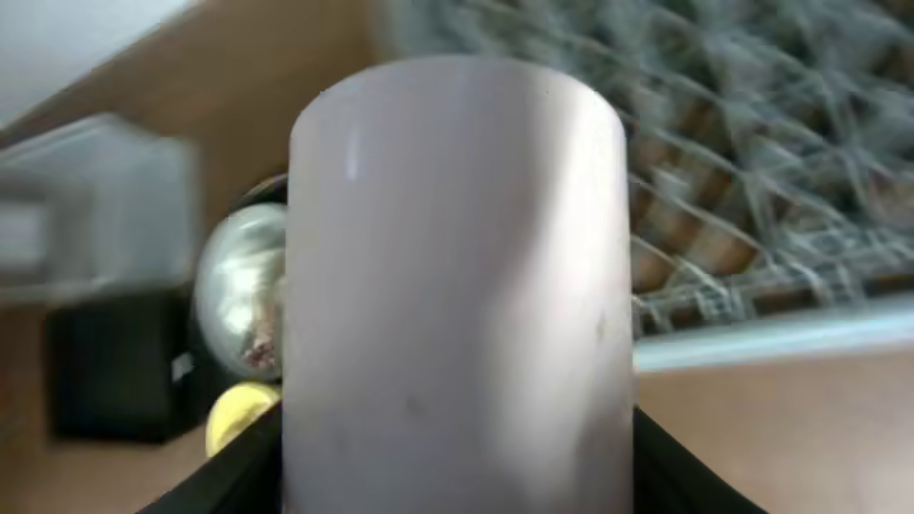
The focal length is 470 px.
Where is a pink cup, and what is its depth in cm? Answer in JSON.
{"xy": [457, 271], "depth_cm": 6.4}
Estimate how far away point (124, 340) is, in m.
0.59
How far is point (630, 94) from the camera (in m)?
0.36
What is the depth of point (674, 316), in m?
0.34
